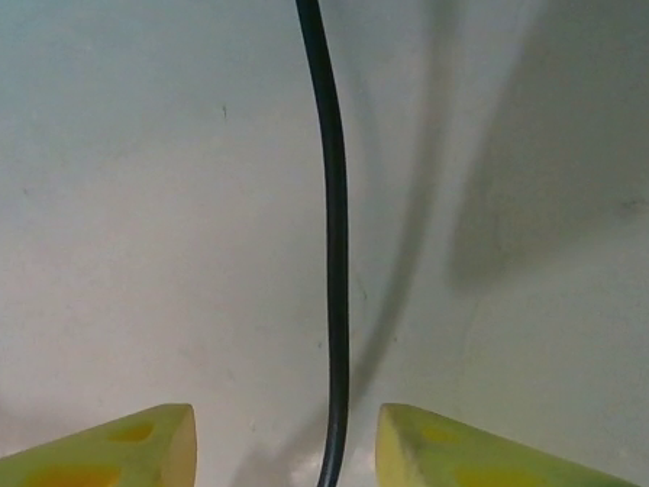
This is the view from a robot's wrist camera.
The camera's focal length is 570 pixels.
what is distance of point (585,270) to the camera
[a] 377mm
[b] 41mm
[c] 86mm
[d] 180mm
c
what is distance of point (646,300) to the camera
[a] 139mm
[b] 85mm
b
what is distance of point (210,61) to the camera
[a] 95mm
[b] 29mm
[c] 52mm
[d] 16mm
a
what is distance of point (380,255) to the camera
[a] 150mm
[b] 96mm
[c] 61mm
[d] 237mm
b
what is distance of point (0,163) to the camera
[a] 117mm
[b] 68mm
a
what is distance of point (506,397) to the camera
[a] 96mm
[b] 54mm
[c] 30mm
a
